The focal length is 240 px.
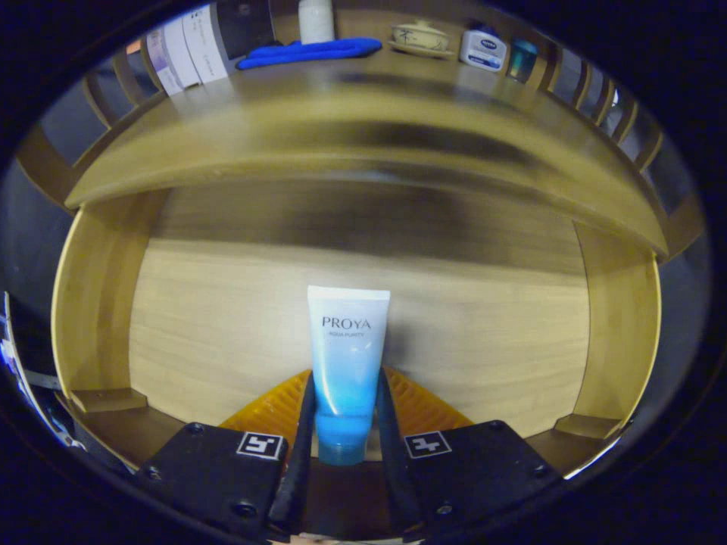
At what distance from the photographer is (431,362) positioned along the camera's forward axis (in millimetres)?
163

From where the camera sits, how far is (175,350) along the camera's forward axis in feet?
0.51

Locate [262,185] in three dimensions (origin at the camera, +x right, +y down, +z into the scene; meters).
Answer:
(-0.096, -0.097, 0.207)

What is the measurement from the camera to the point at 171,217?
0.19 meters

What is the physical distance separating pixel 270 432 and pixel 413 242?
17.5cm

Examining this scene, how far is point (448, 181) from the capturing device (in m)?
0.08

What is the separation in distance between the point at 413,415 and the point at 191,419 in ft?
0.65

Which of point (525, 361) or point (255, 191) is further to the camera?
point (255, 191)

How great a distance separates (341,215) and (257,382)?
0.553 ft

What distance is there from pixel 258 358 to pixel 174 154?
165 millimetres

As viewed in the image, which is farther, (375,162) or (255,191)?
(255,191)

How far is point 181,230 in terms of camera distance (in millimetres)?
189

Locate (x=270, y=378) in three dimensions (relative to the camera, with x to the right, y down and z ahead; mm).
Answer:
(-68, 91, 155)

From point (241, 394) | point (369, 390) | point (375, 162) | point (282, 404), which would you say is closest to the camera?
point (375, 162)

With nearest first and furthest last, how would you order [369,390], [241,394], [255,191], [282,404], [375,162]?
[375,162] < [282,404] < [369,390] < [241,394] < [255,191]

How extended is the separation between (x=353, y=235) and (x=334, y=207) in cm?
3.5

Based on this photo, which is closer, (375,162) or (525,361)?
(375,162)

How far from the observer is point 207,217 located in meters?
0.19

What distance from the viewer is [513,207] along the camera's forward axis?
20.8 cm

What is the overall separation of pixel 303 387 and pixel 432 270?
132 mm

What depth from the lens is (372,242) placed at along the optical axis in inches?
7.52

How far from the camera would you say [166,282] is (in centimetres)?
17.2

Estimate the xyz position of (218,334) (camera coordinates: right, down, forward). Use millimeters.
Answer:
(-114, 57, 163)
